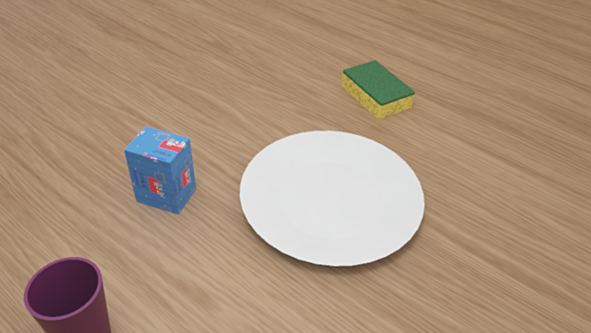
From where the picture was taken, the sponge near x=377, y=89 is about eight hundred thirty-three millimetres away.
From where the picture was taken, point x=143, y=291 is about five hundred ninety-two millimetres away.
Looking at the box near x=161, y=170 and the cup near x=65, y=297, what sits nearer the lens is the cup.
The actual distance between the plate near x=332, y=198 and the sponge near x=377, y=89 is close to two hundred twenty-eight millimetres.
Between point x=413, y=302 and the plate near x=332, y=198, the greater distance from the camera belongs to the plate near x=332, y=198.
The actual distance between the box near x=161, y=170 and the cup near x=65, y=297 is close to one hundred seventy-three millimetres.
Weighing point x=90, y=232 against point x=289, y=141 for camera distance, the nearer is point x=90, y=232.
Seen from the camera, point x=130, y=157 lies at a depth of six hundred thirty millimetres.
